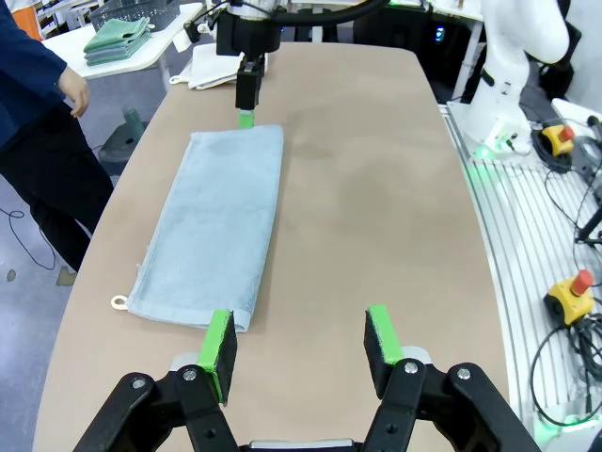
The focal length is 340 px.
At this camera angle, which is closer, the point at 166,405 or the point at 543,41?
the point at 166,405

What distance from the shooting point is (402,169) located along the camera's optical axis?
54.0 centimetres

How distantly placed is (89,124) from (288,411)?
256.7 cm

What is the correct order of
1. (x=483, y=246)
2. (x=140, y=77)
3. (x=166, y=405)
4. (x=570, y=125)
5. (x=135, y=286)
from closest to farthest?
1. (x=166, y=405)
2. (x=135, y=286)
3. (x=483, y=246)
4. (x=570, y=125)
5. (x=140, y=77)

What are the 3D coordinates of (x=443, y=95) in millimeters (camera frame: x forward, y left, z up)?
(2114, -1009, 962)

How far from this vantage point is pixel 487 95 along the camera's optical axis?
2.262ft

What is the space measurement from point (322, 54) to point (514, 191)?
22.97 inches

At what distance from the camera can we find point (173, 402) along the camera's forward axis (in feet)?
0.30

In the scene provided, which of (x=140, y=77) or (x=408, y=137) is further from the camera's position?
(x=140, y=77)

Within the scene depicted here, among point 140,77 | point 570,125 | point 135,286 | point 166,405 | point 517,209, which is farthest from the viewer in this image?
point 140,77

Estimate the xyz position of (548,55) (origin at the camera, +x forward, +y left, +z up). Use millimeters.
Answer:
(503, -521, 371)

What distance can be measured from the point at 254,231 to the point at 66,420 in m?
0.37

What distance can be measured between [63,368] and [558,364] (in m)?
0.80

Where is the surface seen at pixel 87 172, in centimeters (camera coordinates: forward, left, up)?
(81.1, 58.8, 16.7)

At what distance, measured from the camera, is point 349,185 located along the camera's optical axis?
20.52 inches

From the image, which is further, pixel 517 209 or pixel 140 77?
pixel 140 77

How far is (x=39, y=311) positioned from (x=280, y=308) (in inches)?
62.15

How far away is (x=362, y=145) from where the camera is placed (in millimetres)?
575

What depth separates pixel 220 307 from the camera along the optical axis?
40.7 centimetres

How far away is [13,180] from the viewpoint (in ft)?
2.29

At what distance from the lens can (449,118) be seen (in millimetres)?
847

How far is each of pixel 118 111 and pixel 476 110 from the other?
238.1cm

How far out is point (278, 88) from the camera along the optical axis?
689mm
